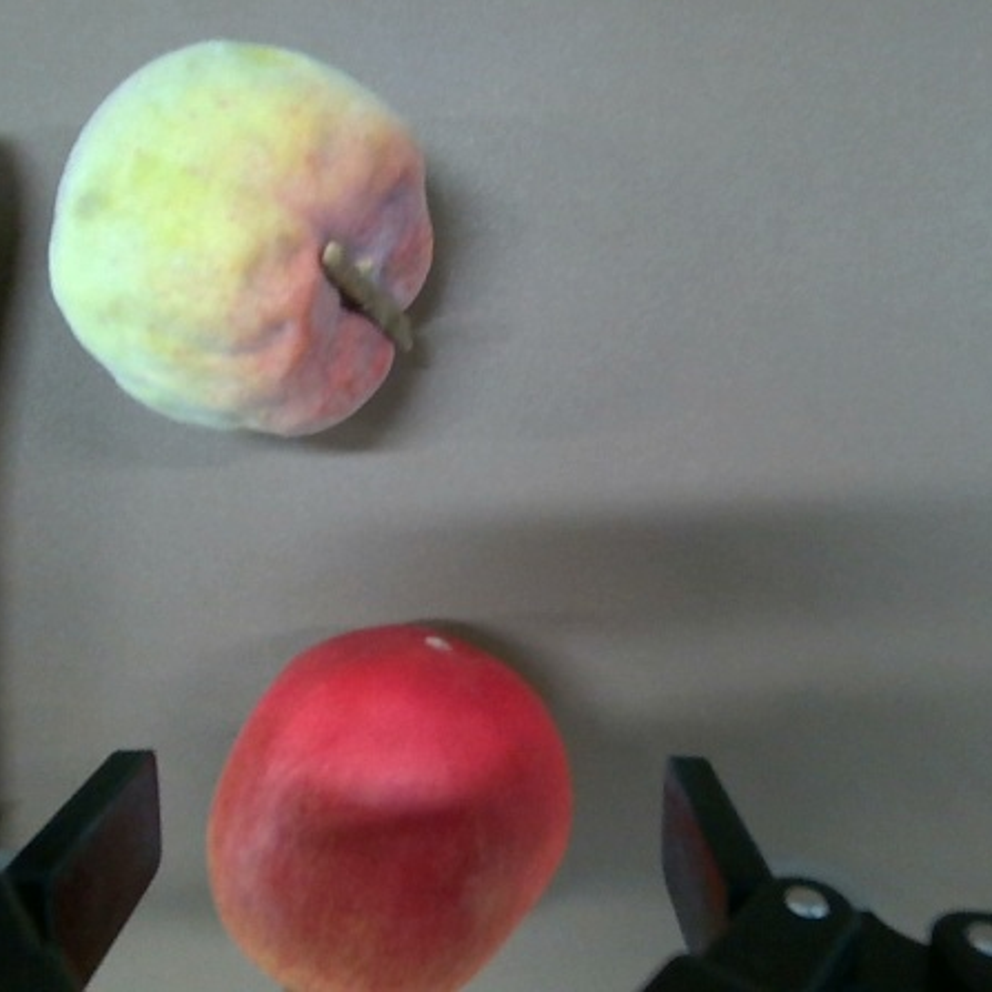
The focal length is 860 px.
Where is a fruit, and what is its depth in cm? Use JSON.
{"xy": [389, 815], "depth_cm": 15.9}
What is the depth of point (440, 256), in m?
0.221
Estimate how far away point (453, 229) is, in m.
0.221
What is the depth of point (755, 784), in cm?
22.7
